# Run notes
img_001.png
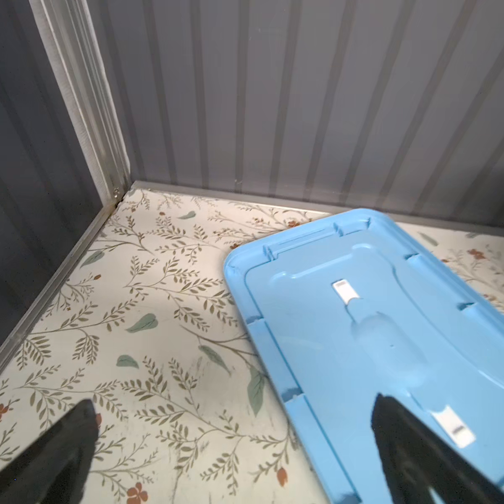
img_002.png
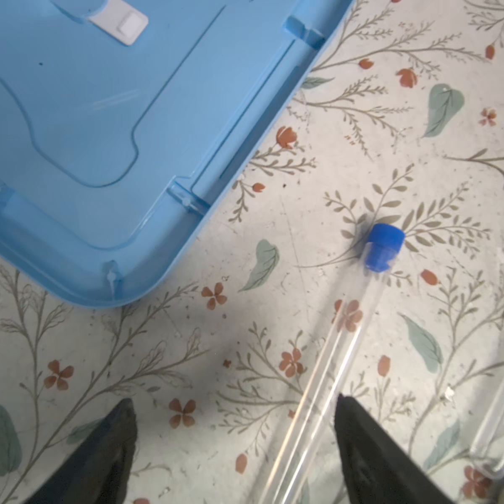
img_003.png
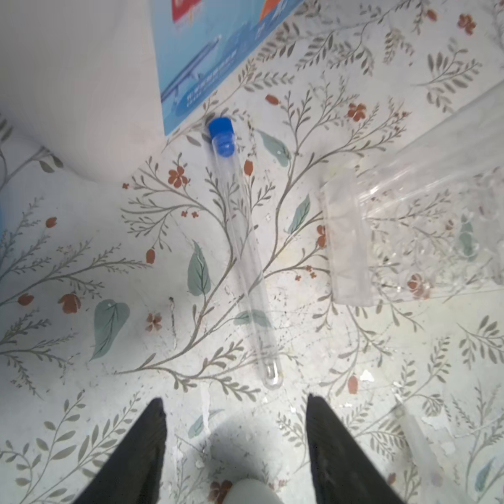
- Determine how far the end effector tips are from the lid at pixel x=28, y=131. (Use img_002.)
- Approx. 6.2 inches.
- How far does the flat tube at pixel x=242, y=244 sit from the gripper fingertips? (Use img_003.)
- Approx. 4.2 inches.
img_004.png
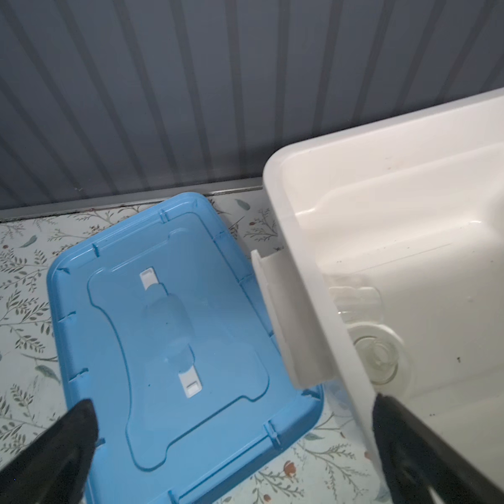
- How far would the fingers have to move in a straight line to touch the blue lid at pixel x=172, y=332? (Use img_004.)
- Approx. 10.2 inches.
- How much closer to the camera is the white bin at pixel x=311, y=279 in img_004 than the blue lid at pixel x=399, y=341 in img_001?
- 4.3 inches.
